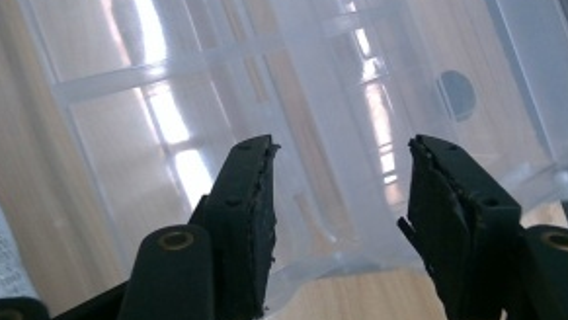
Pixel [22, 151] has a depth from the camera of twenty-seven centimetres.
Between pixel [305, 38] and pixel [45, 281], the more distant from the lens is pixel [305, 38].
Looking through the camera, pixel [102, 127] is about twenty-nine centimetres away.
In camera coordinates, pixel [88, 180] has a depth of twenty-eight centimetres.
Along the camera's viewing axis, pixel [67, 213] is twenty-seven centimetres out.
